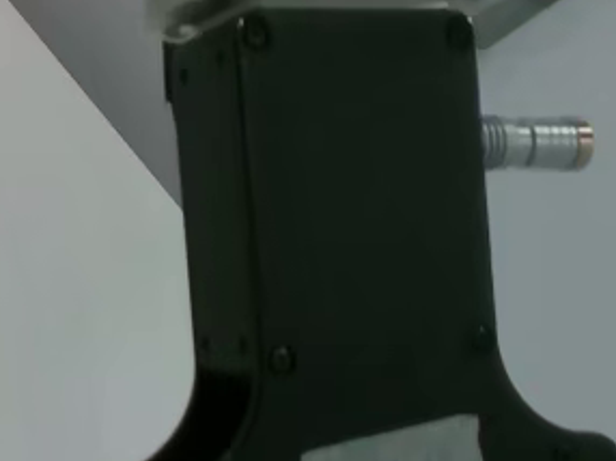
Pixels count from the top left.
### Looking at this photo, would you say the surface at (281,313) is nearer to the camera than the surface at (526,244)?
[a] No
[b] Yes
[b]

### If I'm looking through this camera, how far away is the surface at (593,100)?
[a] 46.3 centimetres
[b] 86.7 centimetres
[b]

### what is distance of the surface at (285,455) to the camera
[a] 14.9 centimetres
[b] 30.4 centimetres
[a]

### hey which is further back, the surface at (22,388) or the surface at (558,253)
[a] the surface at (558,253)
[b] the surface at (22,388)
[a]

